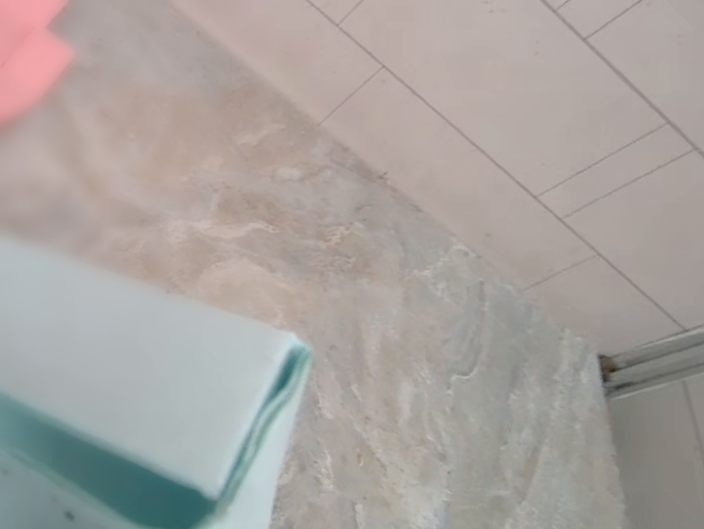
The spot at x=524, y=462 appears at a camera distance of 68.4 centimetres.
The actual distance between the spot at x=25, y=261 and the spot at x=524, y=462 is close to 63.2 centimetres.
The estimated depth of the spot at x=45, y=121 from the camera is 42.3 centimetres.
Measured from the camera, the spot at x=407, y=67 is 68.1 centimetres away.
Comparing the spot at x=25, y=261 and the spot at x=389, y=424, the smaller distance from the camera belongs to the spot at x=25, y=261.
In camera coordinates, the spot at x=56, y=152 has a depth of 41.9 centimetres.
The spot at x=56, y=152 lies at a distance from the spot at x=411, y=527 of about 36.9 centimetres.
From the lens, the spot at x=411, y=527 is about 53.5 centimetres away.
